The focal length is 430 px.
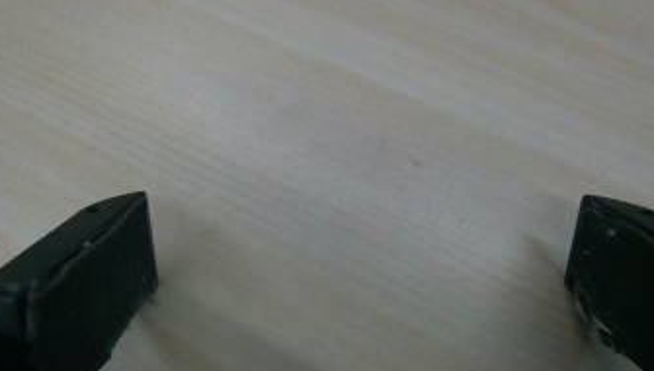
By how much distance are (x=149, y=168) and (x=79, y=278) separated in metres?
0.057

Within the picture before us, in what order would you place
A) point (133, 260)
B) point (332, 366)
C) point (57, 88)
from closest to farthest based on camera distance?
point (133, 260), point (332, 366), point (57, 88)

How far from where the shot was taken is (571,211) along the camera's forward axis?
114mm

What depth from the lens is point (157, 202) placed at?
114mm

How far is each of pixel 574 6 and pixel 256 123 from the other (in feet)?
0.368

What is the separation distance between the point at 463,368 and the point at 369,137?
0.208 ft

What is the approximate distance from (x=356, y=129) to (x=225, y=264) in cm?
5.2

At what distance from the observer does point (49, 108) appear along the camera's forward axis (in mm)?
120

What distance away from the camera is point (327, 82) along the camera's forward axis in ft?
0.419

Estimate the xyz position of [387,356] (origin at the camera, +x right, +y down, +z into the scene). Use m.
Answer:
(0.014, 0.040, 0.101)

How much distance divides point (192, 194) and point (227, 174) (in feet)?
0.035

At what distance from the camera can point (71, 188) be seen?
0.113m

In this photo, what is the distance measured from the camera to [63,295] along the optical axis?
0.196 ft

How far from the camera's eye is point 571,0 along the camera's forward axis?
0.141 meters

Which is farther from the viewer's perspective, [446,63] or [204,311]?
[446,63]

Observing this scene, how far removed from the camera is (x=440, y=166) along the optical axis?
118mm

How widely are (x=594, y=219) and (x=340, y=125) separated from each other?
6.7 centimetres

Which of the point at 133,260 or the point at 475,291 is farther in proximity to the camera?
the point at 475,291

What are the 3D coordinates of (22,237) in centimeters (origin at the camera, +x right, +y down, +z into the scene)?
(-7.9, 1.3, 10.9)

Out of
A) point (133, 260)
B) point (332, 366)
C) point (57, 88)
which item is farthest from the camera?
point (57, 88)

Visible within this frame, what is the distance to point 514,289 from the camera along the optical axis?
0.106m

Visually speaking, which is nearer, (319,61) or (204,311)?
(204,311)

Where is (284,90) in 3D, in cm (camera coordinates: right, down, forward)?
(-1.3, -2.8, 12.6)
